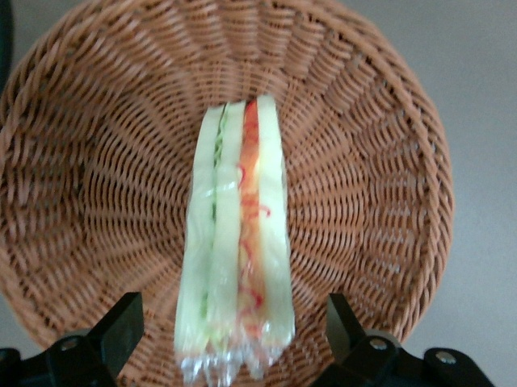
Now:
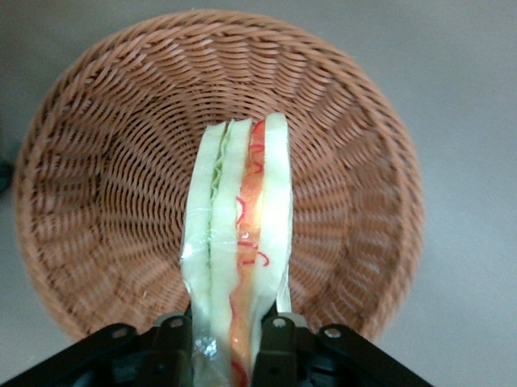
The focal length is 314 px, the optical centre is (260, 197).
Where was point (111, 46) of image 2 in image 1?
[97, 8]
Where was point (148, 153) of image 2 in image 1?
[140, 140]
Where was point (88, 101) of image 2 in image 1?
[69, 76]
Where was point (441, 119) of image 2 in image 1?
[462, 105]
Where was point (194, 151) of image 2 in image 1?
[193, 137]
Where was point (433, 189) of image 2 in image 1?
[453, 181]
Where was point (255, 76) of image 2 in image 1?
[264, 51]
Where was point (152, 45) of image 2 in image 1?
[146, 9]
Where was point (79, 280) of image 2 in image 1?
[58, 286]
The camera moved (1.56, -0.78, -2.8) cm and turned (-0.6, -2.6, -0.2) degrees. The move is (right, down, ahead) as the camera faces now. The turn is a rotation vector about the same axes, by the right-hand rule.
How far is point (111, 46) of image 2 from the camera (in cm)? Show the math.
In image 1: (97, 8)
Lens distortion: small
With the camera's turn undone = (97, 8) rotated by (0.6, 2.6, 0.2) degrees = (114, 7)
Parallax in y = 7 - 46 = -39 px
Pixels from centre = 7 - 197 = -190 px
Depth = (focal length * move down - pixels from centre * move ahead) / parallax = (314 * (-0.78) - (-190) * (-2.8)) / (-39) = (-244.92 - 532) / (-39) = -776.92 / (-39) = 19.9 cm
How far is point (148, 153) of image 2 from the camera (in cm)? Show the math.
In image 1: (140, 140)
Lens distortion: small
With the camera's turn undone = (140, 140) rotated by (0.6, 2.6, 0.2) degrees = (156, 137)
Parallax in y = 137 - 153 = -16 px
Pixels from centre = 137 - 197 = -60 px
Depth = (focal length * move down - pixels from centre * move ahead) / parallax = (314 * (-0.78) - (-60) * (-2.8)) / (-16) = (-244.92 - 168) / (-16) = -412.92 / (-16) = 25.8 cm
